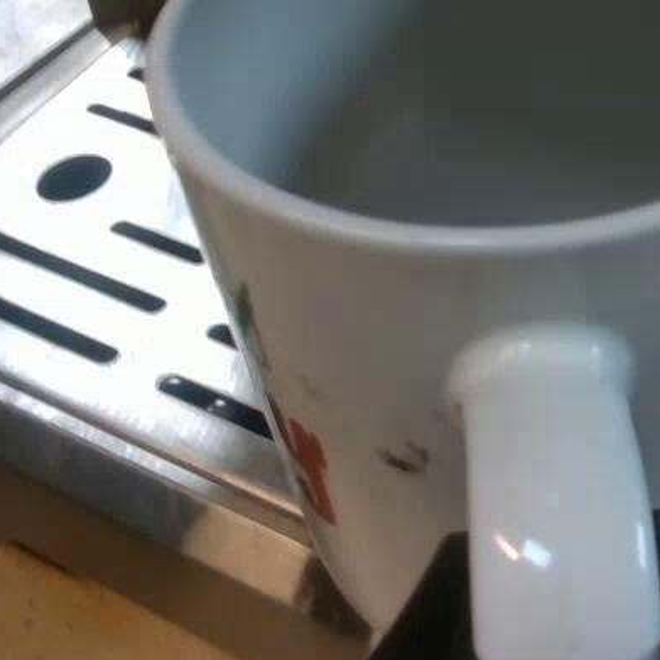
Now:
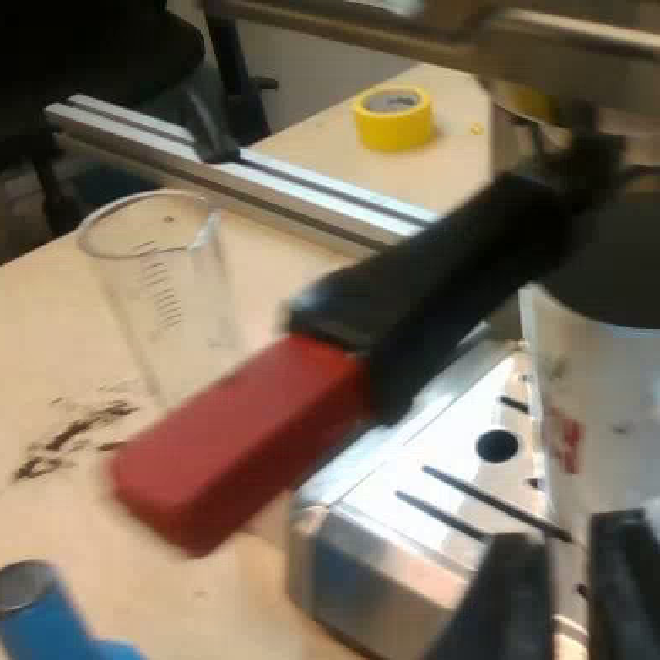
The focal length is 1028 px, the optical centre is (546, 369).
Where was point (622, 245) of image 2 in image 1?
out of view
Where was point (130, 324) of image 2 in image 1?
out of view
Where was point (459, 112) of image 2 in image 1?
out of view
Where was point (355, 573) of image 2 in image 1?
out of view
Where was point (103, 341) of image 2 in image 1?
out of view
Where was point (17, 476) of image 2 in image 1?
out of view
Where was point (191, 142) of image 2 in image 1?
out of view
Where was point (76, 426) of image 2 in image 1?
out of view
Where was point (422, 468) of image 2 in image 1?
out of view
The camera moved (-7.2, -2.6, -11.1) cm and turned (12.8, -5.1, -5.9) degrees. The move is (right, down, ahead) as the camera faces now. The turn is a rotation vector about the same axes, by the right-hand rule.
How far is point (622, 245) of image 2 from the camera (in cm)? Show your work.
Match in image 1: out of view, so can't triangulate
Depth by eye ~ 31.8 cm
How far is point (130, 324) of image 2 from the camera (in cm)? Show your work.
Match in image 1: out of view, so can't triangulate
Depth by eye ~ 42.3 cm
